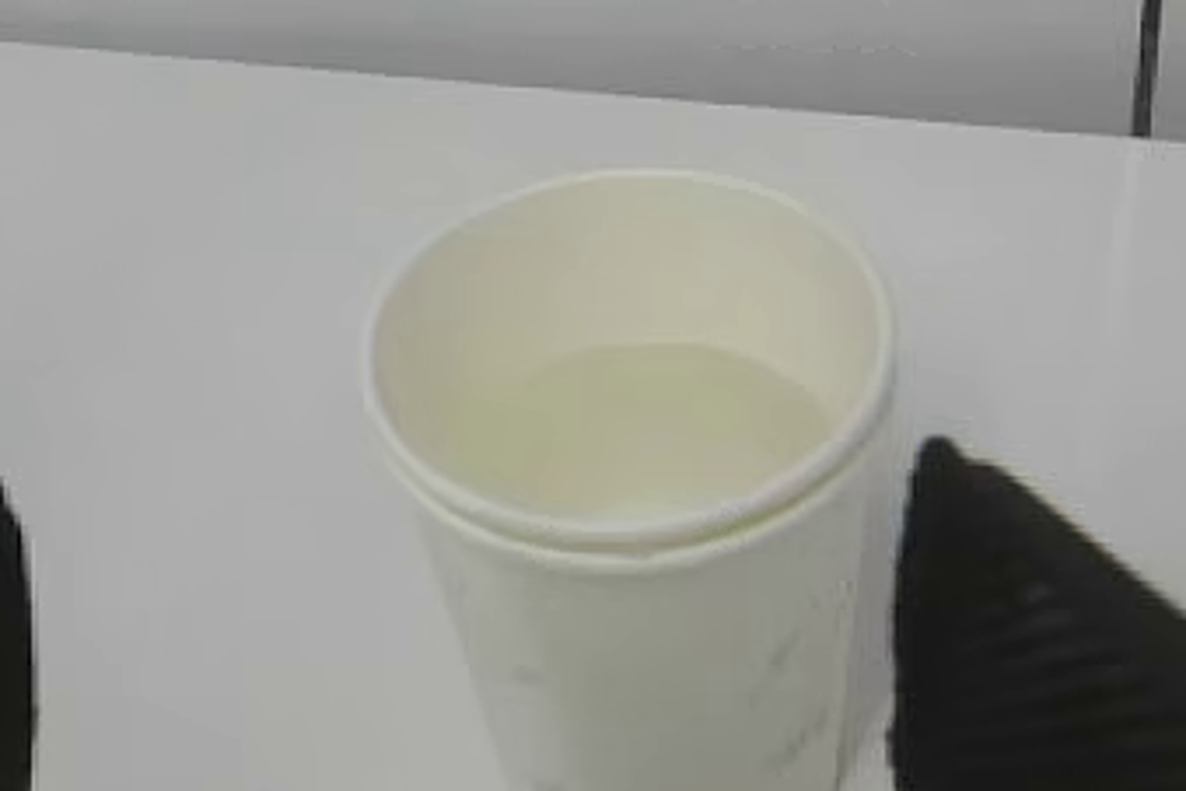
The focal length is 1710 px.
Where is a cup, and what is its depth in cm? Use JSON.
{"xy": [627, 369], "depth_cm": 27.3}
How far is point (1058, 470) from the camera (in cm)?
31.9
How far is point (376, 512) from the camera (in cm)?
33.7
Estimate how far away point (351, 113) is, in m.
0.464
